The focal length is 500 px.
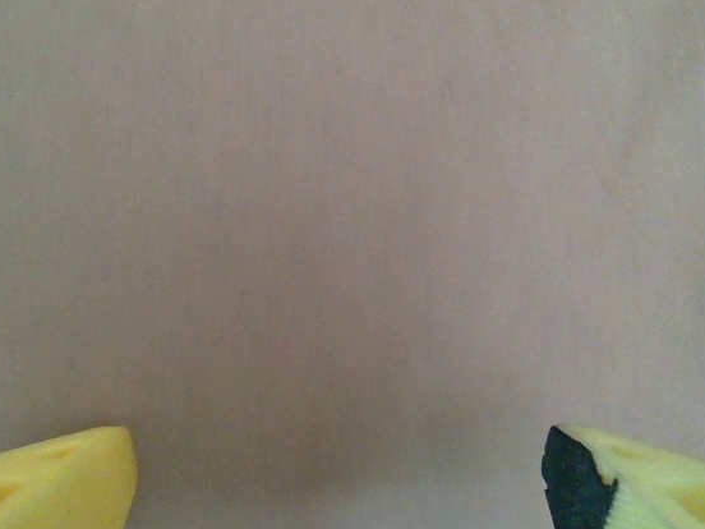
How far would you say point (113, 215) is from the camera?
92 mm

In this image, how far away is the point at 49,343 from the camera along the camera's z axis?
0.091 meters

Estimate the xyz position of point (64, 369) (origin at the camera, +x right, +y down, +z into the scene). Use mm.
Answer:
(-54, 20, 92)

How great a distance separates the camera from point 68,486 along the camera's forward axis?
7.3cm

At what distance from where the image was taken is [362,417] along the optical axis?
0.105 meters

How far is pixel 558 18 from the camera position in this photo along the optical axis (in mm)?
110

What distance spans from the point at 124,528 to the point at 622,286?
119mm

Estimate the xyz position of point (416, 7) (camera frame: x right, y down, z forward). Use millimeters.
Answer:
(13, -52, 102)

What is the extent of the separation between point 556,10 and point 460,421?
0.091 m

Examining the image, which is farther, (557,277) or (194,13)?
(557,277)

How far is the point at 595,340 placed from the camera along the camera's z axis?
0.383 ft

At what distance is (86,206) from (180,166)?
1.9 centimetres

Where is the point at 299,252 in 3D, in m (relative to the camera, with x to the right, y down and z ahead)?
(-0.011, -0.002, 0.100)

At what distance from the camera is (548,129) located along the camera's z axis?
11.1cm

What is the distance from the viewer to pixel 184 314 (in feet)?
0.314

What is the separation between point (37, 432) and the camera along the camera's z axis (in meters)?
0.091

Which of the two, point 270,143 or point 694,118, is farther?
point 694,118

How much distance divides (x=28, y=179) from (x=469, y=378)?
96mm

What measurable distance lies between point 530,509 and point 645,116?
0.093 metres

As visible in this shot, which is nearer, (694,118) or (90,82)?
(90,82)

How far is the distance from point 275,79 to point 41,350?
68mm
